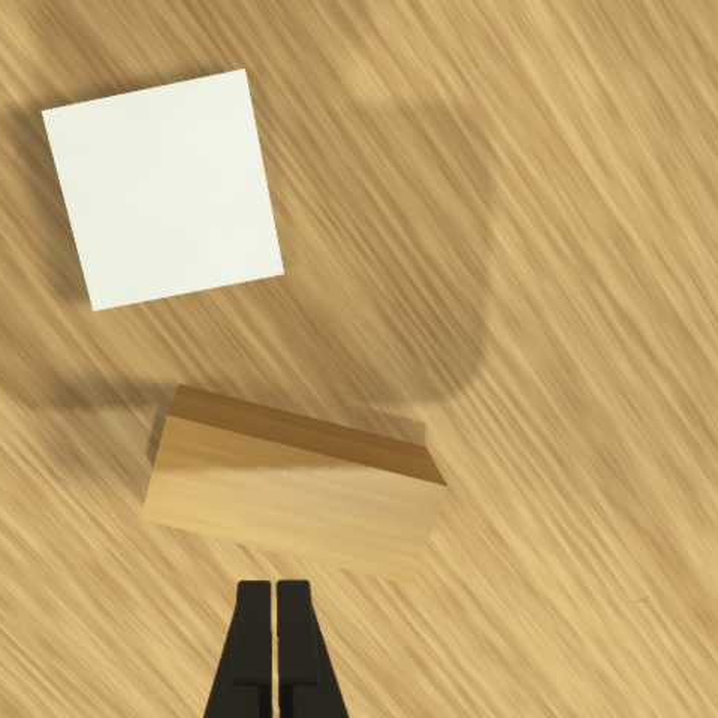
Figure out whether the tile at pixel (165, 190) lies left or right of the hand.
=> Left, that's it.
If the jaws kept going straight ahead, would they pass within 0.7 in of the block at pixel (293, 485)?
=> yes
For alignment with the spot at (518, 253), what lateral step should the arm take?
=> I'd say 7.2 cm to the right.
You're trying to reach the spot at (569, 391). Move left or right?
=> right
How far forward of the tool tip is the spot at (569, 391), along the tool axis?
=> Something like 7.8 cm.
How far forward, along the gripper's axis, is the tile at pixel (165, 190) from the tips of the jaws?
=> I'd say 6.8 cm.
